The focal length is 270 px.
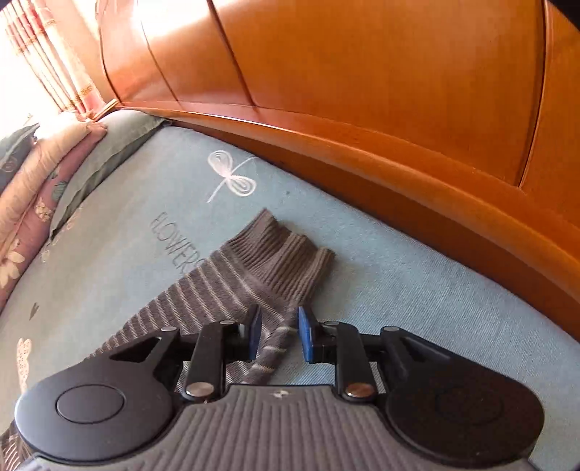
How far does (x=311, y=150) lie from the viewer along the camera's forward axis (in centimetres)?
19.6

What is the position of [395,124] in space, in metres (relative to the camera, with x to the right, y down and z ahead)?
(0.071, -0.079, 0.145)

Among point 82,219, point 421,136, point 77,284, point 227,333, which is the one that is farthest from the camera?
point 82,219

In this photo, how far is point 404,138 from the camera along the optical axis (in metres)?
0.148

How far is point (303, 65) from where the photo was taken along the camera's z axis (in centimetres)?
16.3

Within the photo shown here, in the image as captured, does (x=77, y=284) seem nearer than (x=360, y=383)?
No

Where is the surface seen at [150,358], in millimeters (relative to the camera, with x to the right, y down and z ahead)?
(-38, 31, 68)

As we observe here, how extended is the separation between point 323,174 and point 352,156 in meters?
0.066

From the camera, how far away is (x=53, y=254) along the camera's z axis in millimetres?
430

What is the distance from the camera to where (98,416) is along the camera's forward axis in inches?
1.57

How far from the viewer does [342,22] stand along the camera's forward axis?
0.366ft

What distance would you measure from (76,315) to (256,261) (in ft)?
0.906

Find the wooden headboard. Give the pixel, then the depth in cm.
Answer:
(363, 91), 14.4 cm

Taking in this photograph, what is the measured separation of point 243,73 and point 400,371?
10.67 inches

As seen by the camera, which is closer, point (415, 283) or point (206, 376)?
point (206, 376)

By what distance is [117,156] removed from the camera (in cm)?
52.6

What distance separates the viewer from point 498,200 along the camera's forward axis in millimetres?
104

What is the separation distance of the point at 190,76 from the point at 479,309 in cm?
41.7

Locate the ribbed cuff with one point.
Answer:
[283, 254]
